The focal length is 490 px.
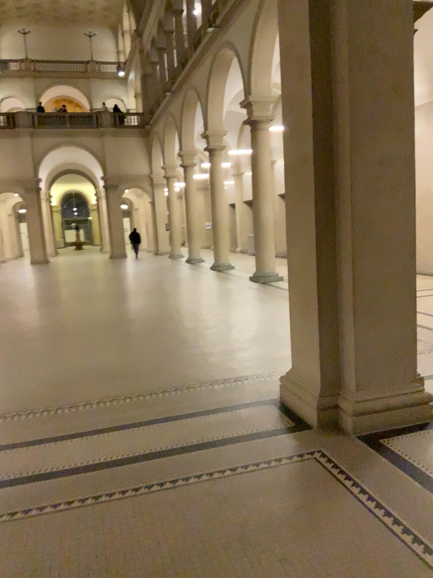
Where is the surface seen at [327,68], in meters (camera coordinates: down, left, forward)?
(-1.61, -0.81, 3.54)

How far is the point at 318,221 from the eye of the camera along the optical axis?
12.3ft

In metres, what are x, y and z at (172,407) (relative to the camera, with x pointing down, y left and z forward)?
(1.05, 0.40, 4.34)

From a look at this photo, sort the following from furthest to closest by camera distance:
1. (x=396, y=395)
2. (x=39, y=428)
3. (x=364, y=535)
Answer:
(x=39, y=428) → (x=396, y=395) → (x=364, y=535)

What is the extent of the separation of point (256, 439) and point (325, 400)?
0.64 m

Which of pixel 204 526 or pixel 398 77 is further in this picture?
pixel 398 77

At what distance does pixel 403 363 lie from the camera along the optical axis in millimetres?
3786

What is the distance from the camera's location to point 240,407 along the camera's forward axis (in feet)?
14.0

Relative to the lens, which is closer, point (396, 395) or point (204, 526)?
point (204, 526)

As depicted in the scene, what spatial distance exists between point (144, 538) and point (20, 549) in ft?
2.05

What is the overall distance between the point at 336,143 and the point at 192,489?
2.60m

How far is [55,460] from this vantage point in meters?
3.49

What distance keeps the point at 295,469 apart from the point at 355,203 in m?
1.89

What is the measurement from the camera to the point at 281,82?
379 centimetres

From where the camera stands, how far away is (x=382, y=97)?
347cm

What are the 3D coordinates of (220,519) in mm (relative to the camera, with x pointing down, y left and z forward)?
(1255, -20, 2663)

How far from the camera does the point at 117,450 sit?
3.58m

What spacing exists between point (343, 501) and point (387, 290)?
160 centimetres

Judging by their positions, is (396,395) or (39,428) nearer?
(396,395)

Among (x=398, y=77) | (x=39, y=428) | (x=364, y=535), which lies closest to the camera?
(x=364, y=535)

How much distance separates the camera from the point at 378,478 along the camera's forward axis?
299 centimetres

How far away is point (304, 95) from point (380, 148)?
2.33 feet

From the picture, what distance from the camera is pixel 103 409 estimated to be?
440cm
